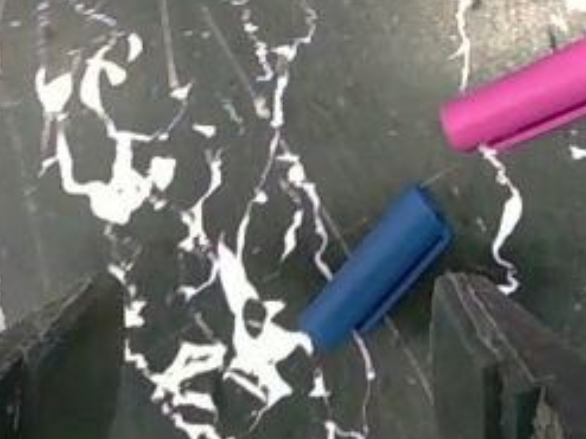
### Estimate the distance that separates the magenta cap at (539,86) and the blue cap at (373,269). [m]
0.05

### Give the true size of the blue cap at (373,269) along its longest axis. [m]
0.04

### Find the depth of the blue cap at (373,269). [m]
0.20

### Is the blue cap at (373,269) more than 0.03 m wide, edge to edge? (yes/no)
No

